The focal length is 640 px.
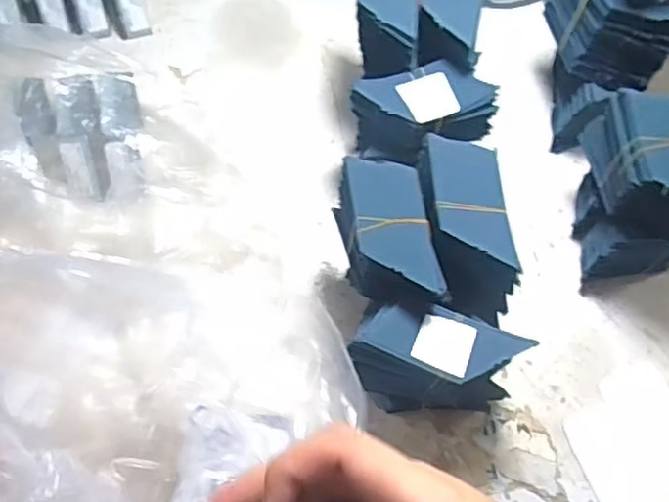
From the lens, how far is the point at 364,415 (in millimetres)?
519

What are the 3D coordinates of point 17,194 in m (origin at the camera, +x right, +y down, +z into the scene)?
(-0.262, -0.046, 0.520)

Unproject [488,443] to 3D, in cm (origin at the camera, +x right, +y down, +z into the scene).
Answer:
(12.6, 16.0, 51.6)

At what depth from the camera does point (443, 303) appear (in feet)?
1.475

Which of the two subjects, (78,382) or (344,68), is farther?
(344,68)

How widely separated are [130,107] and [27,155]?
0.110m

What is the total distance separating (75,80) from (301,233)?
250 millimetres

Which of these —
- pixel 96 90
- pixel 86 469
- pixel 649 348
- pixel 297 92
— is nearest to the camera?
pixel 86 469

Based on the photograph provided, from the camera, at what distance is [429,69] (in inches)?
20.19

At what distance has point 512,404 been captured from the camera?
528mm

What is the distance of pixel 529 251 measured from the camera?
23.12 inches

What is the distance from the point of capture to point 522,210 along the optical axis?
60.5cm

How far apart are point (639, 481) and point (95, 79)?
58.8cm

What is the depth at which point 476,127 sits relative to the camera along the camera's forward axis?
53.0cm

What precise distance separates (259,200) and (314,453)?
39.7 cm

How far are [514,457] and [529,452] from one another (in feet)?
0.042

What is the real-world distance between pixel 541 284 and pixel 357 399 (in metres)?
0.195

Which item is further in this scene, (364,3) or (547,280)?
(547,280)

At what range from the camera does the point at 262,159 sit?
0.620 metres

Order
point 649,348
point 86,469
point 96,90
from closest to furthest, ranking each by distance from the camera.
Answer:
point 86,469 → point 649,348 → point 96,90

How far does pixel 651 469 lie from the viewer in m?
0.510

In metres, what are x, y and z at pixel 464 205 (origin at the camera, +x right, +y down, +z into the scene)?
(0.086, -0.029, 0.434)

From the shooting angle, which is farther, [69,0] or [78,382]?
[69,0]
